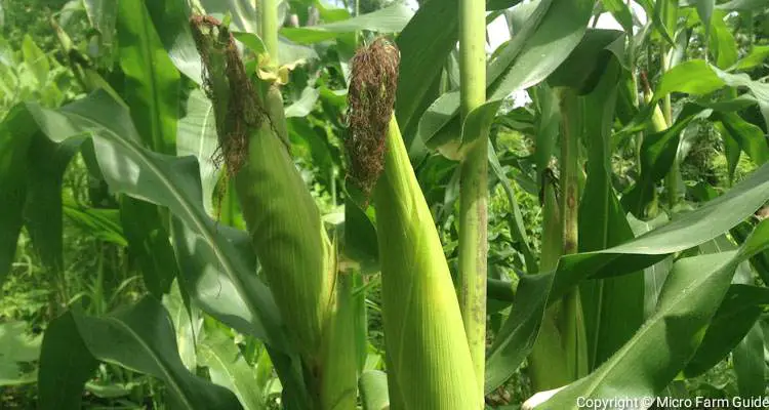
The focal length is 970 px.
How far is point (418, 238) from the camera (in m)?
0.928
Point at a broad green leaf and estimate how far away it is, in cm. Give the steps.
Position in the image: (606, 231)
Endpoints: (606, 65), (609, 354)
Apparent span = sqrt((609 - 606)^2 + (354 - 65)^2) = 289 px
Actual span: about 36.4 cm
Distance from the camera = focal length * actual span / apparent span = 970 * 36.4 / 289 = 122.2 cm
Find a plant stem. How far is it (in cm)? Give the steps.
Position in the image: (572, 232)
Endpoints: (568, 88), (574, 379)
Apparent span = sqrt((574 - 568)^2 + (379 - 88)^2) = 291 px
Actual span: about 35.6 cm
Distance from the camera = focal length * actual span / apparent span = 970 * 35.6 / 291 = 118.7 cm
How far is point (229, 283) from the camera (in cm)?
109.6
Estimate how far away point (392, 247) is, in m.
0.937
